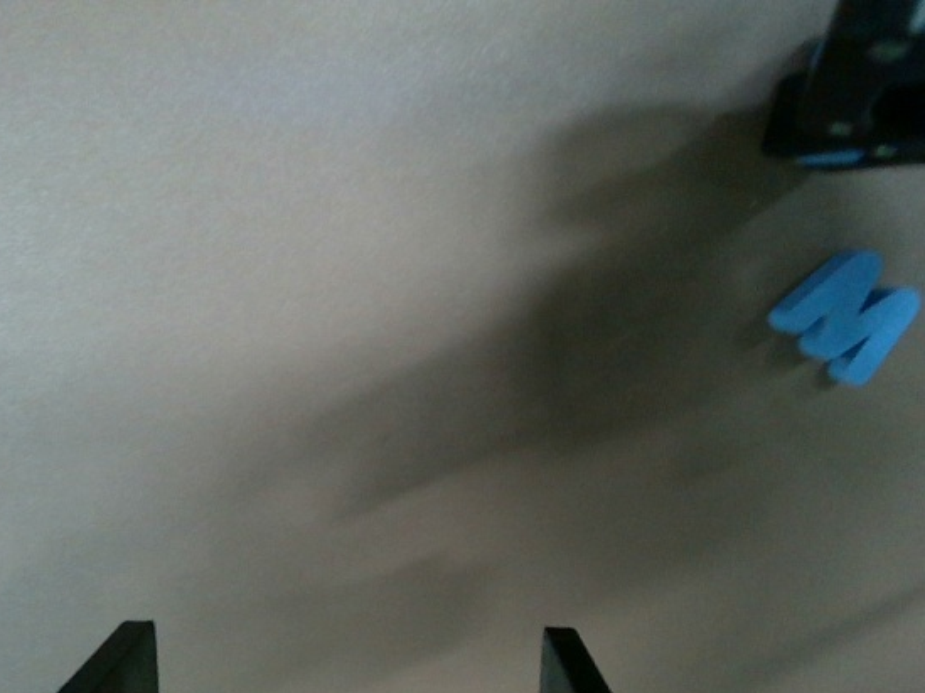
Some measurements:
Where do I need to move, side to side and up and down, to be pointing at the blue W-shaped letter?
6.0 inches right and 3.4 inches up to line up with the blue W-shaped letter.
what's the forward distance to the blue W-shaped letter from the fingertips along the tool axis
About 1.7 inches along the axis.
